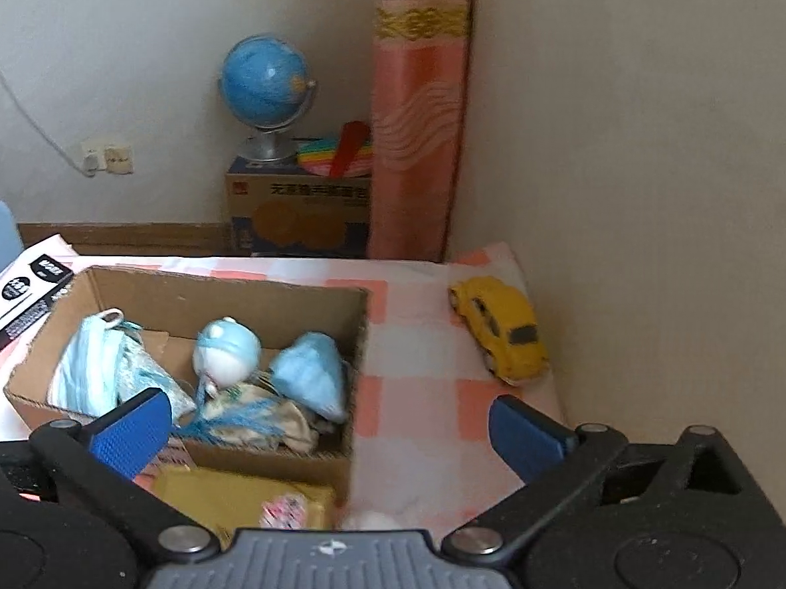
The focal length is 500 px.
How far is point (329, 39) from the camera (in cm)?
107.1
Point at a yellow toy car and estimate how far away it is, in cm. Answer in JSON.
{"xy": [498, 313], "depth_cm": 37.0}
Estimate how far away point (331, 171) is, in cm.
102.9
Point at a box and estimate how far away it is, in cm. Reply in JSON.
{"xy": [173, 307], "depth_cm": 37.3}
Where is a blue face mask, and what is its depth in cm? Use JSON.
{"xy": [306, 372], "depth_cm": 28.9}
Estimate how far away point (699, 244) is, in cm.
18.9
